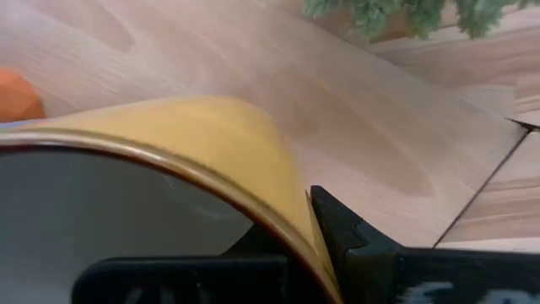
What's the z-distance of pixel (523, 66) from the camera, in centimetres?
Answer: Pixel (523, 66) sits about 19.4 cm away.
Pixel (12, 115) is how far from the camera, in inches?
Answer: Around 7.5 in.
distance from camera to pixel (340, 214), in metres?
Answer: About 0.081 m from the camera.
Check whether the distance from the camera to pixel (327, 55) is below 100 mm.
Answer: no
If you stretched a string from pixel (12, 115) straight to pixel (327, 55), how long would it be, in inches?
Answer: 8.7 in
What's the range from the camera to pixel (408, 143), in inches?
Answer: It's roughly 7.1 in from the lens.
